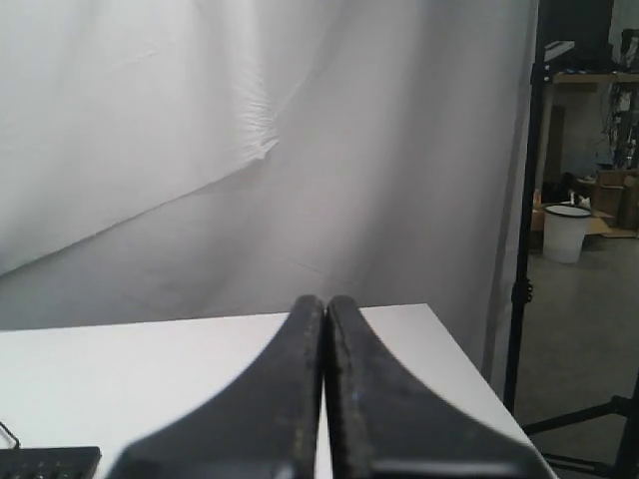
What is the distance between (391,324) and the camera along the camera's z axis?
730 mm

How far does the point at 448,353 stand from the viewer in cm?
65.6

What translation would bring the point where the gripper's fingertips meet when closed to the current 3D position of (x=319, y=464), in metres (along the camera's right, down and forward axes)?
(-0.001, 0.193, 0.339)

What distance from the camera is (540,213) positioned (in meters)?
3.29

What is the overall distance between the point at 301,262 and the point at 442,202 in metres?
0.31

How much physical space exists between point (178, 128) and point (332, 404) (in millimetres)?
833

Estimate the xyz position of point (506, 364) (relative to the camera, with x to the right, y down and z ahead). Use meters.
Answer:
(0.401, 0.310, 1.060)

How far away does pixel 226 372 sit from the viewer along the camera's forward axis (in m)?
0.60

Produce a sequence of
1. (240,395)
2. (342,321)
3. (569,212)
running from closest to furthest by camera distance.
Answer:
1. (240,395)
2. (342,321)
3. (569,212)

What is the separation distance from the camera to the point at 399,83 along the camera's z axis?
2.984 feet

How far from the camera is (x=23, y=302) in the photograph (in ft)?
3.00

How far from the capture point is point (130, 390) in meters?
0.57

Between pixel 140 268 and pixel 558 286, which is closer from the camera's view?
pixel 140 268

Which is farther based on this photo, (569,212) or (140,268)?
(569,212)

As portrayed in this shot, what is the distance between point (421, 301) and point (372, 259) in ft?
0.49

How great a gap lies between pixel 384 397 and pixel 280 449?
0.02m

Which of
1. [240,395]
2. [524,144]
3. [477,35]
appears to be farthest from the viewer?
[524,144]

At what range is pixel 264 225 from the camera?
954 mm

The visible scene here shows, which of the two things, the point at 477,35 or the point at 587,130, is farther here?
the point at 587,130

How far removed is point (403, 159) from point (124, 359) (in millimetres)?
603

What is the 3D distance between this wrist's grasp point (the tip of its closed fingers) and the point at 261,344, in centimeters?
57.0

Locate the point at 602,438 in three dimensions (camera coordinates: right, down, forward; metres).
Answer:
(0.899, 0.694, 1.573)

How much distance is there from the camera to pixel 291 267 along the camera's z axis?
0.99 meters

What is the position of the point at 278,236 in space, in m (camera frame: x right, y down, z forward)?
(-0.080, 0.031, 0.965)

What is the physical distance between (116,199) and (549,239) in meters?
2.99

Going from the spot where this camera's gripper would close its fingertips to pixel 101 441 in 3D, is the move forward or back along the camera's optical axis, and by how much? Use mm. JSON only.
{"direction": "forward", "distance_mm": 368}

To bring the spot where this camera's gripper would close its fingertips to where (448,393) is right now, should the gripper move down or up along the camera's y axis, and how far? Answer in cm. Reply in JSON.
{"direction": "down", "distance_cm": 16.6}
